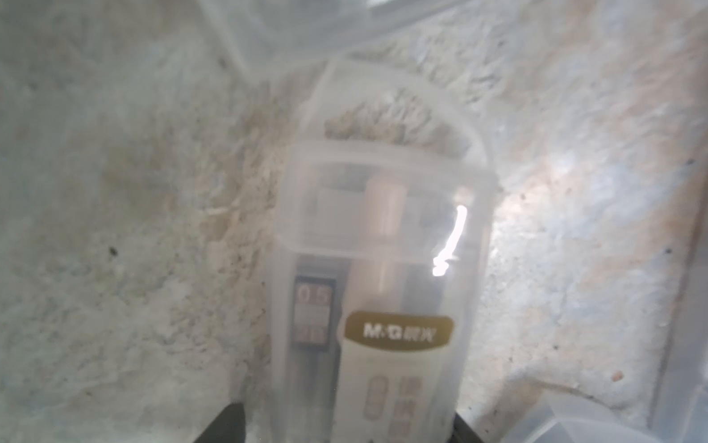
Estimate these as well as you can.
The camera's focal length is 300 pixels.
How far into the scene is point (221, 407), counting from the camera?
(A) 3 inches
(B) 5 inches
(A)
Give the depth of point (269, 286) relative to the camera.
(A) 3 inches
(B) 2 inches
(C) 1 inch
(A)
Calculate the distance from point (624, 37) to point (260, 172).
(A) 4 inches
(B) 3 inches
(B)
